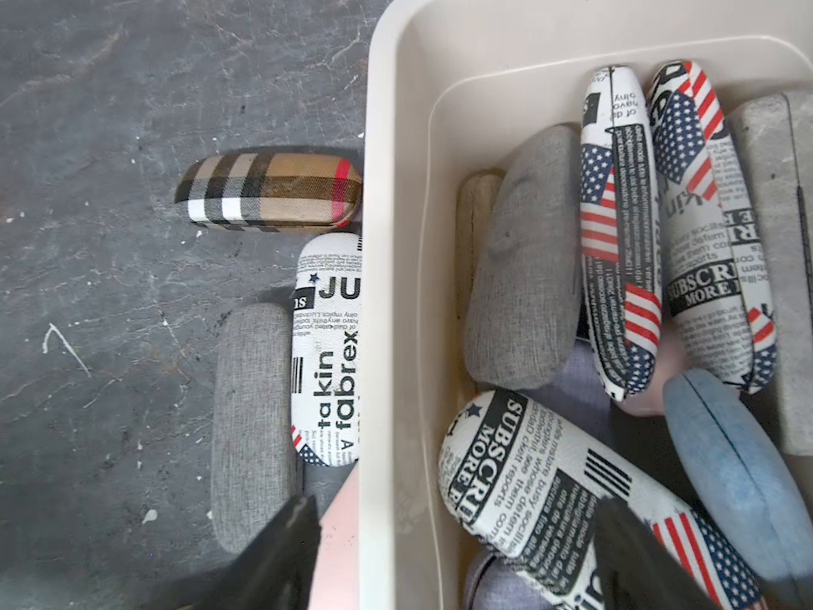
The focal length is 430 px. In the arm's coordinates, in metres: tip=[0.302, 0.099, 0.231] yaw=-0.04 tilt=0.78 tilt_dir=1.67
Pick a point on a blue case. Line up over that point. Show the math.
Blue case: at (733, 485)
Going straight down, the gripper lands at: (492, 473)
Offset right in the picture ≈ 0.090 m
Offset up in the picture ≈ 0.000 m
Picture right, in the arm's axes = (cos(yaw), sin(yaw)) = (cos(-0.04), sin(-0.04)) = (0.999, -0.040)
Picture up, in the arm's axes = (-sin(yaw), cos(yaw)) = (0.040, 0.999)
Move = offset right · picture right + offset up · picture up = 0.090 · (0.999, -0.040) + 0.000 · (0.040, 0.999) = (0.090, -0.004) m
New position = tip + move = (0.302, 0.099) + (0.090, -0.004) = (0.392, 0.095) m
Distance to move = √(0.090² + (-0.004)²) = 0.090 m
Lined up before moving (within 0.02 m)? 0.090 ≥ 0.02, so no
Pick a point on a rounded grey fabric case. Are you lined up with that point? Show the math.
Rounded grey fabric case: at (524, 267)
Going straight down, the gripper lands at: (492, 473)
Offset right in the picture ≈ 0.016 m
Offset up in the picture ≈ 0.088 m
Picture right, in the arm's axes = (cos(yaw), sin(yaw)) = (cos(-0.04), sin(-0.04)) = (0.999, -0.040)
Picture up, in the arm's axes = (-sin(yaw), cos(yaw)) = (0.040, 0.999)
Move = offset right · picture right + offset up · picture up = 0.016 · (0.999, -0.040) + 0.088 · (0.040, 0.999) = (0.020, 0.087) m
New position = tip + move = (0.302, 0.099) + (0.020, 0.087) = (0.322, 0.186) m
Distance to move = √(0.020² + 0.087²) = 0.089 m
Lined up (within 0.02 m)? 0.089 ≥ 0.02, so no
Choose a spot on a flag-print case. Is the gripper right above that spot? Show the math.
Flag-print case: at (618, 233)
Going straight down, the gripper lands at: (492, 473)
Offset right in the picture ≈ 0.061 m
Offset up in the picture ≈ 0.100 m
Picture right, in the arm's axes = (cos(yaw), sin(yaw)) = (cos(-0.04), sin(-0.04)) = (0.999, -0.040)
Picture up, in the arm's axes = (-sin(yaw), cos(yaw)) = (0.040, 0.999)
Move = offset right · picture right + offset up · picture up = 0.061 · (0.999, -0.040) + 0.100 · (0.040, 0.999) = (0.065, 0.097) m
New position = tip + move = (0.302, 0.099) + (0.065, 0.097) = (0.367, 0.196) m
Distance to move = √(0.065² + 0.097²) = 0.117 m
Lined up (within 0.02 m)? 0.117 ≥ 0.02, so no
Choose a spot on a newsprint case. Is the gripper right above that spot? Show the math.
Newsprint case: at (549, 498)
Going straight down, the gripper lands at: (492, 473)
Offset right in the picture ≈ 0.023 m
Offset up in the picture ≈ -0.008 m
Picture right, in the arm's axes = (cos(yaw), sin(yaw)) = (cos(-0.04), sin(-0.04)) = (0.999, -0.040)
Picture up, in the arm's axes = (-sin(yaw), cos(yaw)) = (0.040, 0.999)
Move = offset right · picture right + offset up · picture up = 0.023 · (0.999, -0.040) + (-0.008) · (0.040, 0.999) = (0.023, -0.009) m
New position = tip + move = (0.302, 0.099) + (0.023, -0.009) = (0.325, 0.090) m
Distance to move = √(0.023² + (-0.009)²) = 0.025 m
Lined up (within 0.02 m)? 0.025 ≥ 0.02, so no
